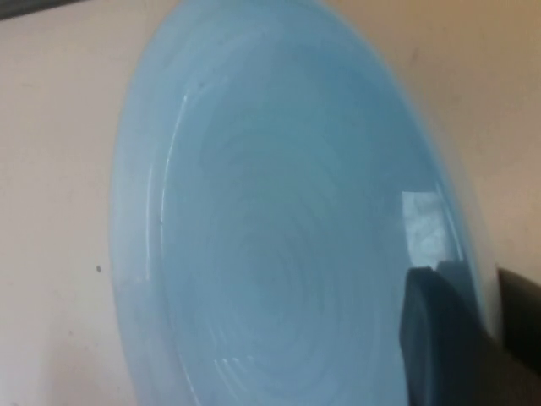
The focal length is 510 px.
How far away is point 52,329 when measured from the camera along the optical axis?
12.27 inches

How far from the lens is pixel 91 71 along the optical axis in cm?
28.1

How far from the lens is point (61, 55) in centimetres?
29.8

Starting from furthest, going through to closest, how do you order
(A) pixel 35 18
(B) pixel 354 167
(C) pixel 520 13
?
1. (A) pixel 35 18
2. (B) pixel 354 167
3. (C) pixel 520 13

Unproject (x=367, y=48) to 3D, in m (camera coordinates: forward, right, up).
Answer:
(0.180, 0.036, 0.056)

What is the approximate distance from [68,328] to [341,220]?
0.197m

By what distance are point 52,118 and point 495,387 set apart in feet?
0.969

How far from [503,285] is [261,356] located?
0.122 metres

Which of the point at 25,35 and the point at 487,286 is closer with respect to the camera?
the point at 487,286

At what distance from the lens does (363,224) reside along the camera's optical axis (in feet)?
0.581

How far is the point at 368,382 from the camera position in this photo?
17.6 centimetres

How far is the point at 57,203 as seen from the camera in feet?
1.004

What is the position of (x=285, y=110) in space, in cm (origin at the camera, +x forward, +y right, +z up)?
(19.7, 0.8, 3.8)

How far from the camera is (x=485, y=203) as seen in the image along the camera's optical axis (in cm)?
15.8

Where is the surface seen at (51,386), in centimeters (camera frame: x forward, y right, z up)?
(31.4, -12.9, -10.8)

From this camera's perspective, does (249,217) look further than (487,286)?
Yes

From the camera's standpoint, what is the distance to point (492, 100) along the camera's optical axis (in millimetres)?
156

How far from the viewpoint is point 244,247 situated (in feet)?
0.694

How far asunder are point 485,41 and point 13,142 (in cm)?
29.0

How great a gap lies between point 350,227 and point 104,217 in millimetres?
152

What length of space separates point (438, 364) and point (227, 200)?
15.0cm

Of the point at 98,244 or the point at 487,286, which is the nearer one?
the point at 487,286

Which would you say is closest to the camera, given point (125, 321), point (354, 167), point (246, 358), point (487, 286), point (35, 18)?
point (487, 286)
